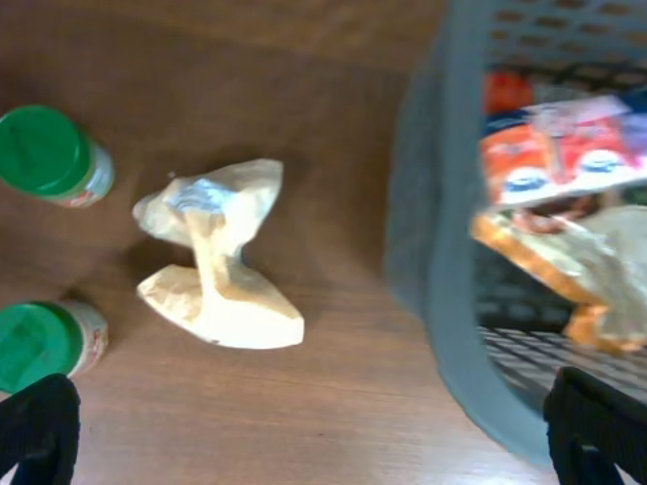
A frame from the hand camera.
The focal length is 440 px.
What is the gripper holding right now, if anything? The gripper isn't holding anything.
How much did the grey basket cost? Can't tell from the photo
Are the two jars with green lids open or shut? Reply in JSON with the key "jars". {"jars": "shut"}
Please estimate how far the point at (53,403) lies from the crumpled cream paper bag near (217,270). approximately 27.0 cm
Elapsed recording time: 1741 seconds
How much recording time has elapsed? The elapsed recording time is 1741 seconds.
